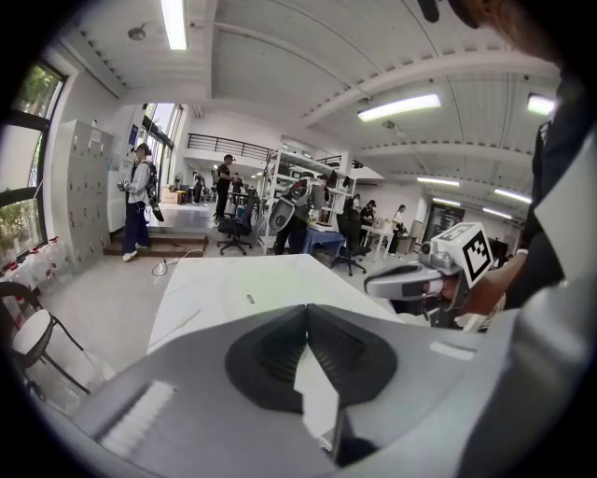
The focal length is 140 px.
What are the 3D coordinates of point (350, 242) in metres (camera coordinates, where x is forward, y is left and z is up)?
(2.276, -0.808, -0.078)

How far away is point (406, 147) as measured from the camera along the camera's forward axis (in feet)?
8.17

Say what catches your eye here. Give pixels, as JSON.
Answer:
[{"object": "folder", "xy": [271, 275]}]

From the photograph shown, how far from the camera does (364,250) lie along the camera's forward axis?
2.33m

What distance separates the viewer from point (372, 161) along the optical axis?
12.969 ft

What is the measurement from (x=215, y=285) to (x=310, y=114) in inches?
129.96

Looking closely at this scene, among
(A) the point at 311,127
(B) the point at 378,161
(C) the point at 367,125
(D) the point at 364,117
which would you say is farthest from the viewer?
(B) the point at 378,161

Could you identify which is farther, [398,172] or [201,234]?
[398,172]

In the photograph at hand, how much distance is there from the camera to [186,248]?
1843mm

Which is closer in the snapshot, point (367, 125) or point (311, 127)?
point (367, 125)

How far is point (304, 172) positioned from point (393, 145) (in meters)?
2.39

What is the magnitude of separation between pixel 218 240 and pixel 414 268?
10.088 feet

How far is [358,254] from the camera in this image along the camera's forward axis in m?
2.31

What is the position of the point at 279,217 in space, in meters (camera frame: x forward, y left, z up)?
(1.969, 0.317, 0.292)

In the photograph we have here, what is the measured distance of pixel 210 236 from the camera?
262.1 centimetres

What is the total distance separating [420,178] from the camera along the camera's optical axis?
325.1 centimetres

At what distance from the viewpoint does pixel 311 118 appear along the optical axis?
233.5cm

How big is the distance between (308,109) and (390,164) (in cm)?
322.4
